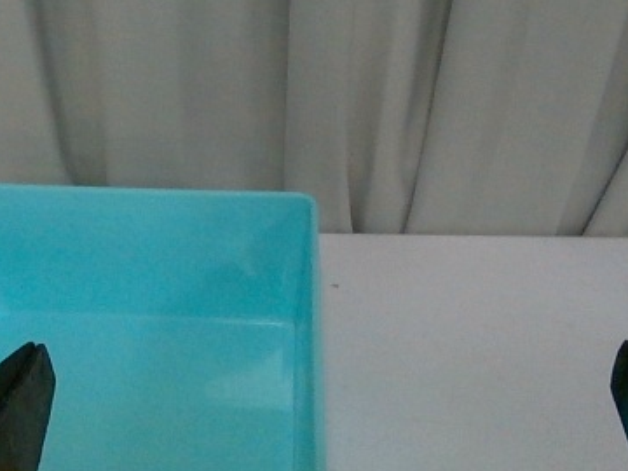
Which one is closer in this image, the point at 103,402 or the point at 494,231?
the point at 103,402

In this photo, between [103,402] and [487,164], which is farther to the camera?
[487,164]

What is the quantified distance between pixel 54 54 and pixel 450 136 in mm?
301

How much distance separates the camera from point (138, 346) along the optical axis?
18.41 inches

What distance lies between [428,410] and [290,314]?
11.2cm

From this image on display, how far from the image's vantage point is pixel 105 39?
469 mm

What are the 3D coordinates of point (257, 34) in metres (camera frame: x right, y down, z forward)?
(-0.040, -0.142, 0.483)

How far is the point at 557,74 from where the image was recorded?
0.507 meters

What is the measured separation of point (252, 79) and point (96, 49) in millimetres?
113

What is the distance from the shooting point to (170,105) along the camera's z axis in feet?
1.657

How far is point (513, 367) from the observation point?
0.483m

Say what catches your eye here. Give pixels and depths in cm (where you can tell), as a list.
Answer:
- white worktop [522,349]: 49.8 cm
- turquoise bin [138,279]

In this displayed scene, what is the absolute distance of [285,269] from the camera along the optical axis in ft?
1.540

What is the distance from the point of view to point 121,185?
54.4 cm

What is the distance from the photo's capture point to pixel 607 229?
61.8cm

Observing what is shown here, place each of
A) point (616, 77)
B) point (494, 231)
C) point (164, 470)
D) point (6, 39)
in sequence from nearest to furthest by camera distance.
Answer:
point (164, 470), point (6, 39), point (616, 77), point (494, 231)

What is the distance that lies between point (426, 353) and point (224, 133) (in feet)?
0.716

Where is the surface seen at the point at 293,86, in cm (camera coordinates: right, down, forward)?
(-1.5, -10.8, 49.8)
